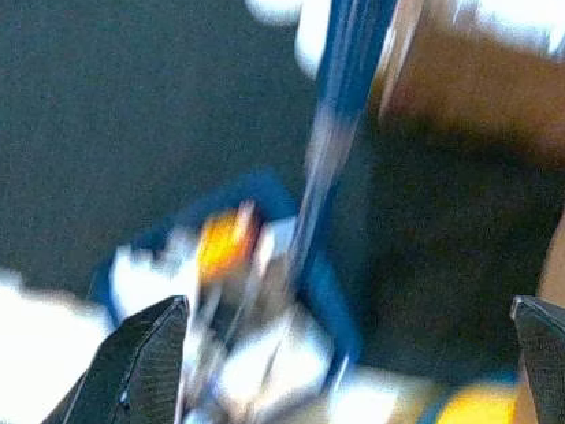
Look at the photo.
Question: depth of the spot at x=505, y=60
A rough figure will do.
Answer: around 0.56 m

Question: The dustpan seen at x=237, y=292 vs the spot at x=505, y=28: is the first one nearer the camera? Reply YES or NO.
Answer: NO

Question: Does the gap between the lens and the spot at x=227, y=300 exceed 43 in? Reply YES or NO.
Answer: NO

